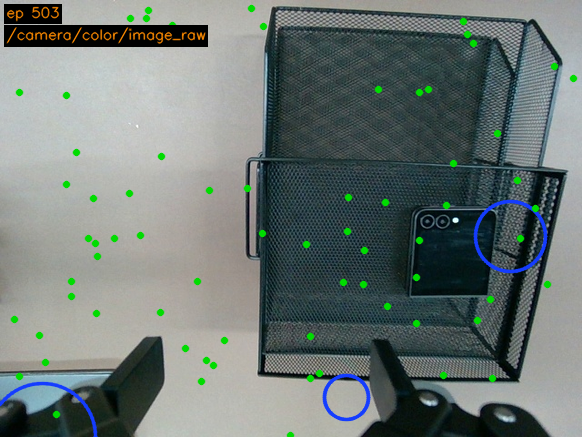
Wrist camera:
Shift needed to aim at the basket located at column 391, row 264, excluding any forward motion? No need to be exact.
Shift it 103 millimetres right and 0 millimetres up.
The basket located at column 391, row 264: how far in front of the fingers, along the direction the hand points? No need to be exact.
The basket located at column 391, row 264: 160 millimetres.
